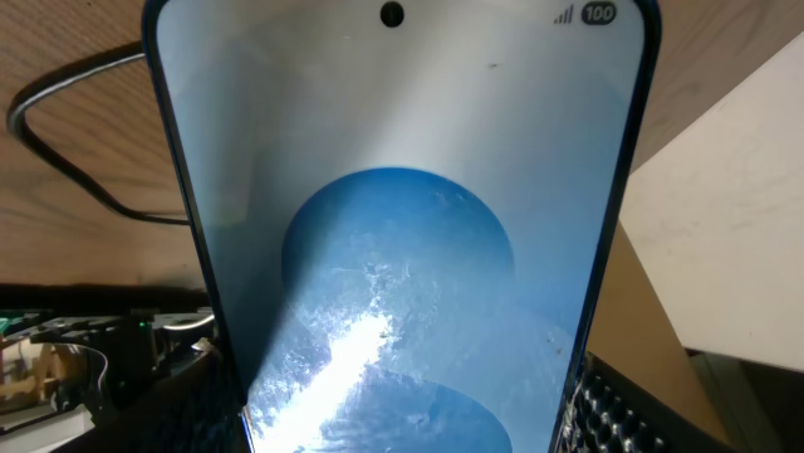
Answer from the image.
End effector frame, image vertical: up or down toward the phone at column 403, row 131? Up
